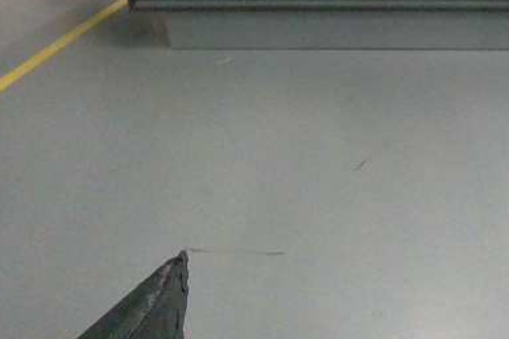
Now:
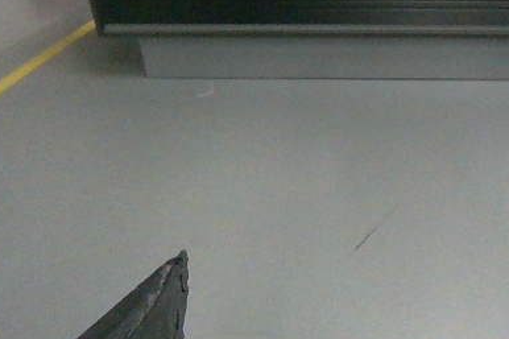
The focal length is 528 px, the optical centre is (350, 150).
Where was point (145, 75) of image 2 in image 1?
[170, 46]
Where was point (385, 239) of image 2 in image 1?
[380, 166]
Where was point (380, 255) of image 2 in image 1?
[375, 176]
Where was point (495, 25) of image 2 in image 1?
[475, 0]
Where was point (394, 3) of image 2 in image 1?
out of view
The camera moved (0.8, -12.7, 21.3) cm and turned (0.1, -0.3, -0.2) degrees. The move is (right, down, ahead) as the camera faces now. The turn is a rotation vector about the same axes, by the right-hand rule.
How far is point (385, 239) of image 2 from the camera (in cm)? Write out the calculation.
Same point in image 1: (380, 166)
Lens distortion: small
Corrected for the turn = (380, 166) rotated by (-0.1, 0.3, 0.2) degrees = (383, 167)
Shift in y = 167 - 239 = -72 px
Pixels from centre = 167 - 150 = 17 px
Depth = (focal length * move down - pixels from centre * move ahead) / shift = (528 * (-12.7) - 17 * 21.3) / (-72) = (-6705.6 - 362.1) / (-72) = -7067.7 / (-72) = 98.2 cm
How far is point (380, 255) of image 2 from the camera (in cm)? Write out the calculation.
Same point in image 1: (375, 176)
Lens distortion: small
Corrected for the turn = (375, 176) rotated by (-0.1, 0.3, 0.2) degrees = (378, 177)
Shift in y = 177 - 255 = -78 px
Pixels from centre = 177 - 150 = 27 px
Depth = (focal length * move down - pixels from centre * move ahead) / shift = (528 * (-12.7) - 27 * 21.3) / (-78) = (-6705.6 - 575.1) / (-78) = -7280.7 / (-78) = 93.3 cm
